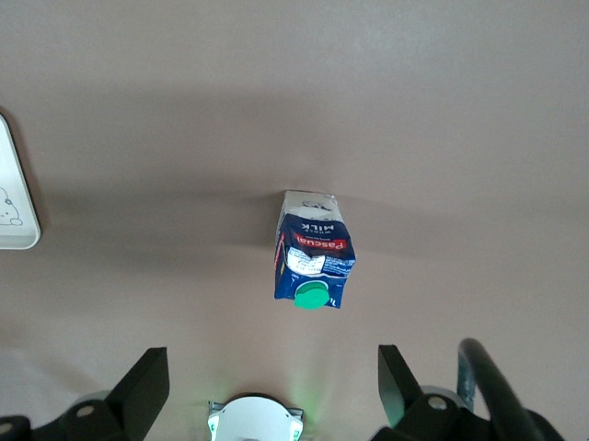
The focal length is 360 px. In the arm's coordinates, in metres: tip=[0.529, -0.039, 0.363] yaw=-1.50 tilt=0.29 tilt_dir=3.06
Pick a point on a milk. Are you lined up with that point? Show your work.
Milk: at (313, 260)
Spot straight below the gripper: (297, 162)
Error right in the picture ≈ 0.020 m
Error up in the picture ≈ -0.044 m
Picture right, in the arm's axes = (cos(yaw), sin(yaw)) = (cos(-1.50), sin(-1.50)) = (0.071, -0.997)
Picture up, in the arm's axes = (-sin(yaw), cos(yaw)) = (0.997, 0.071)
Move = error right * picture right + error up * picture up = 0.020 * (0.071, -0.997) + (-0.044) * (0.997, 0.071) = (-0.042, -0.023) m
Target = tip + move = (0.529, -0.039) + (-0.042, -0.023) = (0.487, -0.062) m
Length of the move = sqrt((-0.042)^2 + (-0.023)^2) = 0.048 m
Lined up (within 0.02 m)? 0.048 >= 0.02, so no
